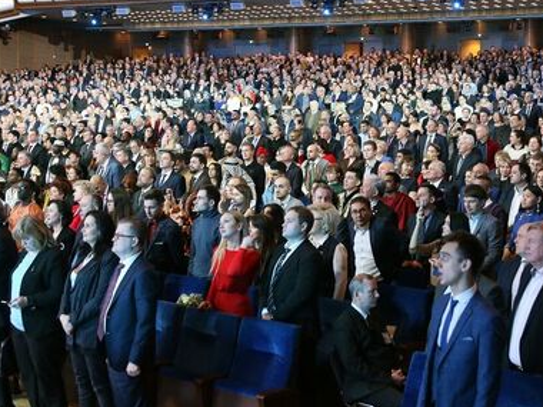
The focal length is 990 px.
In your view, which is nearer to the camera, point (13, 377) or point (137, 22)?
point (13, 377)

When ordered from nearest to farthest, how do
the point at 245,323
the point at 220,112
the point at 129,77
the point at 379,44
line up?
the point at 245,323 → the point at 220,112 → the point at 129,77 → the point at 379,44

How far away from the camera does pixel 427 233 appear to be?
728 centimetres

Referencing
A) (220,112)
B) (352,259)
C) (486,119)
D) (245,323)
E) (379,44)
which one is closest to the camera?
(245,323)

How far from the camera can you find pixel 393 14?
29.1 metres

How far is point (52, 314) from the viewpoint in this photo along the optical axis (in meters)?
5.71

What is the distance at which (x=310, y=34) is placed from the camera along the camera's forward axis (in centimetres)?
3163

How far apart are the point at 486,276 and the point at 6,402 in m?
3.02

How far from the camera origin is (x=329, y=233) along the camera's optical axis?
20.4 feet

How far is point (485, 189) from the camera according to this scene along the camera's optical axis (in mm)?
7373

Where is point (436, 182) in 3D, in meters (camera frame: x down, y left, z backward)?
(-0.19, -1.46, -8.69)

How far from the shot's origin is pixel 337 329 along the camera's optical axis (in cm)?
484

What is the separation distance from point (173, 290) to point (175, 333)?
0.91 metres

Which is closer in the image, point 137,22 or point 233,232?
point 233,232

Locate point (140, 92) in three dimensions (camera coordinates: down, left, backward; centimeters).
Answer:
(-238, 279, -2125)

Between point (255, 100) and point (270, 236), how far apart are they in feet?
43.8

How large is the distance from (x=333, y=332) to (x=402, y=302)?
1.12 m

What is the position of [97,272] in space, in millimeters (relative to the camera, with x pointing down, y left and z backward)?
(365, 925, -5333)

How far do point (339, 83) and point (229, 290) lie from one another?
44.7 ft

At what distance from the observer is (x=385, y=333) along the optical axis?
18.2ft

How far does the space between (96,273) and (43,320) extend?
1.93ft

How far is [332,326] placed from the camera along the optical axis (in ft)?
17.5

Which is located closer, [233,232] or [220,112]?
[233,232]
